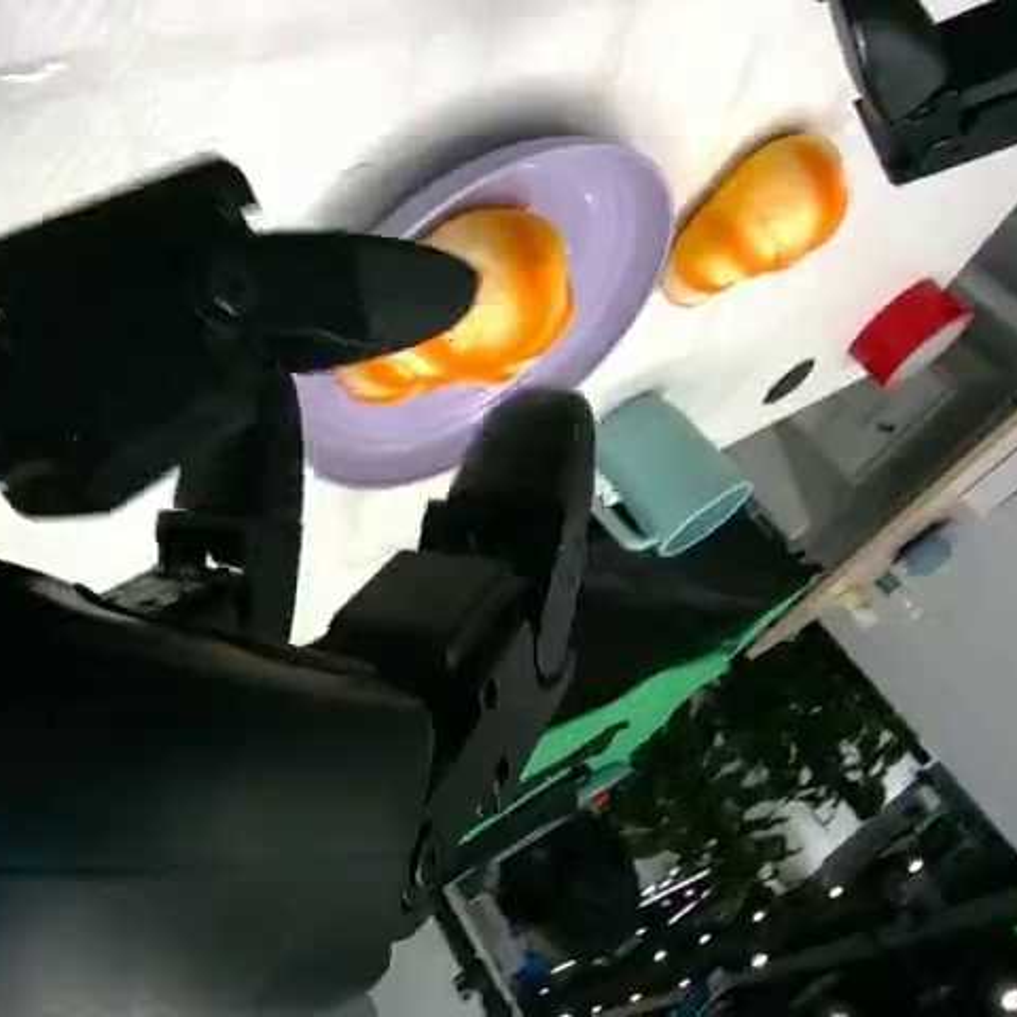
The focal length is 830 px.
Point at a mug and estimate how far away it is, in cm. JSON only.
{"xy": [672, 477], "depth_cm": 54.7}
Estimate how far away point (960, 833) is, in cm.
450.5
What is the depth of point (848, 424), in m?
1.961
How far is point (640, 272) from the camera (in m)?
0.396
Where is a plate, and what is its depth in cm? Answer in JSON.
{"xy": [619, 202], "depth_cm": 35.8}
